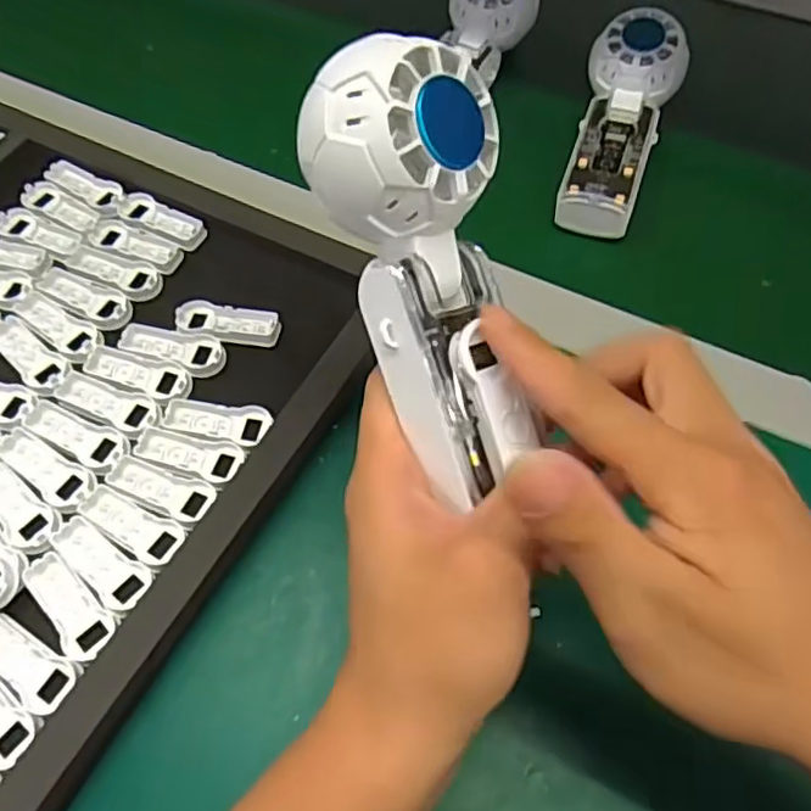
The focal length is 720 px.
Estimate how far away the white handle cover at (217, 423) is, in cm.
36.1
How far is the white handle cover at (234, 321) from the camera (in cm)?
39.9
